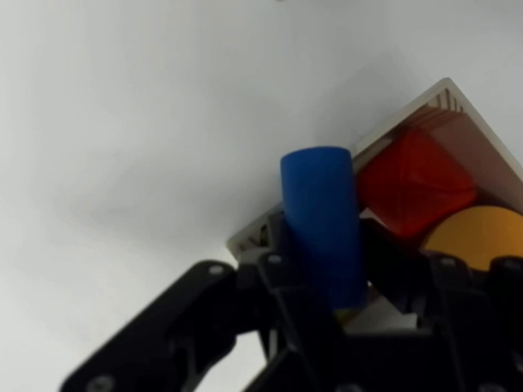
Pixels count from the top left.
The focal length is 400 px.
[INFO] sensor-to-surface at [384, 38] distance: 263 millimeters.
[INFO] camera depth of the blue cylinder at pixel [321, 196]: 153 millimeters.
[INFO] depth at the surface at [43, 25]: 246 millimeters.
